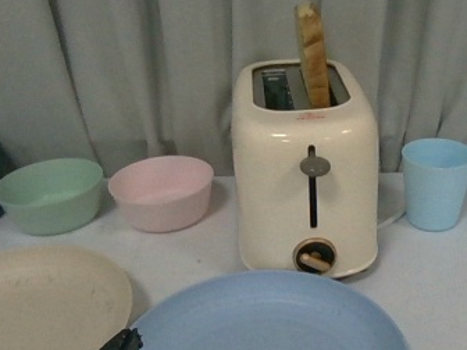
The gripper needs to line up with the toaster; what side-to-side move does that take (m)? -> 0.004 metres left.
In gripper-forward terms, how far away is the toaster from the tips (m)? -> 0.327 metres.
